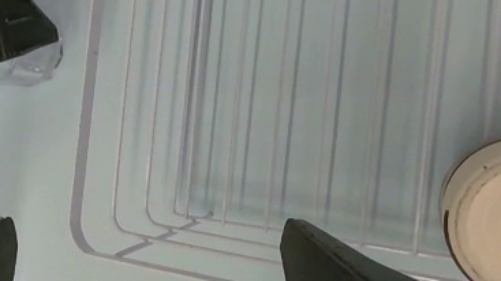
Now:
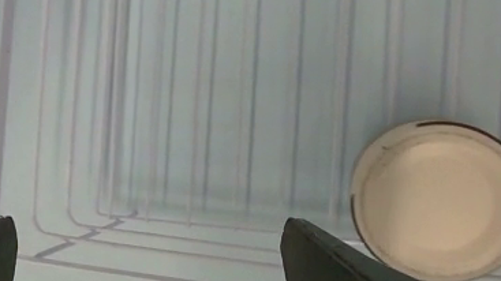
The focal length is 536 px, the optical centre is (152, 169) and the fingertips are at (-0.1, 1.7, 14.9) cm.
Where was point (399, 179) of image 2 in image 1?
out of view
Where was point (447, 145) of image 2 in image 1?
out of view
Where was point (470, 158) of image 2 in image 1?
out of view
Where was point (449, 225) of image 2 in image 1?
out of view
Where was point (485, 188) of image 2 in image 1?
out of view
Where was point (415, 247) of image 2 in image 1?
out of view
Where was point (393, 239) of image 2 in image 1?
[491, 262]
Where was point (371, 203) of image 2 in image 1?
[468, 223]
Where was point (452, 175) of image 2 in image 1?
out of view
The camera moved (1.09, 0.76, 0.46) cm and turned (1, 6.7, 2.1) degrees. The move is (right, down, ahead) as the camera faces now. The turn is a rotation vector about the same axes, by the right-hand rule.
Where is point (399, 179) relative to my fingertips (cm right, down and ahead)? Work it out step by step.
Match in image 1: out of view, so can't triangulate
Estimated depth ≈ 21.9 cm
Right of the camera = (x - centre x) · depth / focal length = (399 - 152) · 21.9 / 536 = 10.1 cm
Down from the camera = (y - centre y) · depth / focal length = (179 - 169) · 21.9 / 536 = 0.4 cm
Offset = (right, down, depth) - fingertips = (10.1, 0.4, 21.9) - (-0.1, 1.7, 14.9) = (10.2, -1.3, 7.0) cm
Would closing now pinch that exact spot? no
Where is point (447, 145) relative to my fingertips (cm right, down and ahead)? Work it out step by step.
Match in image 1: out of view, so can't triangulate
Estimated depth ≈ 21.2 cm
Right of the camera = (x - centre x) · depth / focal length = (447 - 152) · 21.2 / 536 = 11.7 cm
Down from the camera = (y - centre y) · depth / focal length = (145 - 169) · 21.2 / 536 = -0.9 cm
Offset = (right, down, depth) - fingertips = (11.7, -0.9, 21.2) - (-0.1, 1.7, 14.9) = (11.8, -2.6, 6.3) cm
Would closing now pinch that exact spot? no
